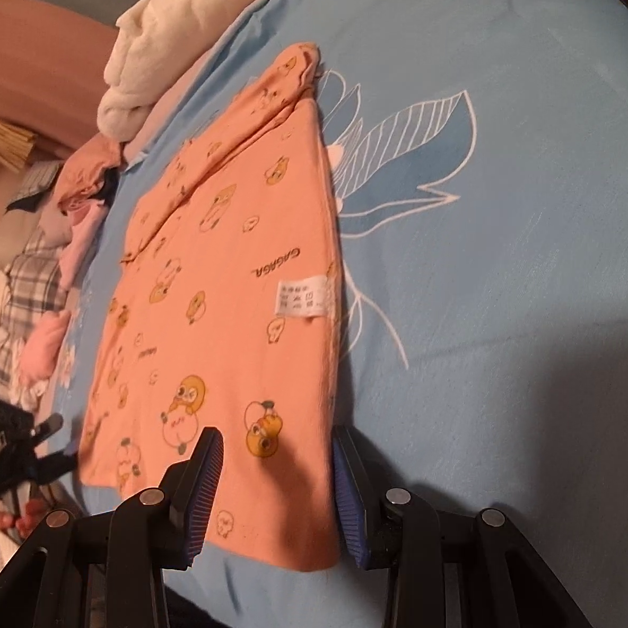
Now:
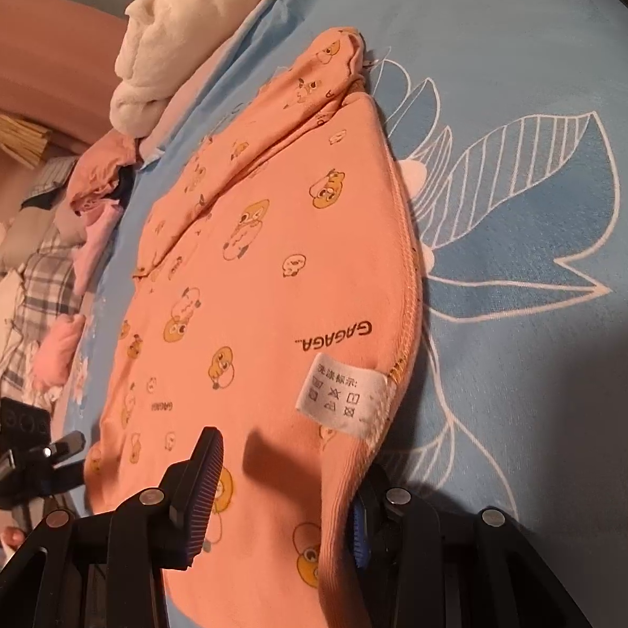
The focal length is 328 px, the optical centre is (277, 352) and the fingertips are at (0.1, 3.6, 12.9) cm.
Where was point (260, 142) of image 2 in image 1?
[231, 141]
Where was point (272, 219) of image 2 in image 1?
[237, 197]
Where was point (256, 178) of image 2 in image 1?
[227, 170]
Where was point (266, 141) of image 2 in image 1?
[235, 140]
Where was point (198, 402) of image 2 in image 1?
[178, 339]
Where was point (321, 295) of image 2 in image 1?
[269, 239]
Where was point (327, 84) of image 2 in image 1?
[284, 93]
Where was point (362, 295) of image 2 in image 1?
[295, 234]
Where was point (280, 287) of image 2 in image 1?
[240, 240]
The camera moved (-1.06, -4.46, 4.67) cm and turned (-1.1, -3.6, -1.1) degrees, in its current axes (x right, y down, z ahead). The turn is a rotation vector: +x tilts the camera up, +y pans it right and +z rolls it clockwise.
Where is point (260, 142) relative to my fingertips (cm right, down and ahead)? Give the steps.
In image 1: (231, 141)
Lens distortion: too large to triangulate
Depth by eye ≈ 21.8 cm
Right of the camera ≈ -1.3 cm
Down from the camera ≈ -16.4 cm
Offset = (right, down, depth) - fingertips = (-1.3, -16.4, 21.8) - (0.1, 3.6, 12.9) = (-1.4, -20.0, 8.9) cm
Would closing now pinch that exact spot? no
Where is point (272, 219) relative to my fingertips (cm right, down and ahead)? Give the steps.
In image 1: (237, 197)
Lens distortion: too large to triangulate
Depth by eye ≈ 18.0 cm
Right of the camera ≈ -0.3 cm
Down from the camera ≈ -7.8 cm
Offset = (right, down, depth) - fingertips = (-0.3, -7.8, 18.0) - (0.1, 3.6, 12.9) = (-0.4, -11.4, 5.1) cm
Would closing now pinch that exact spot? no
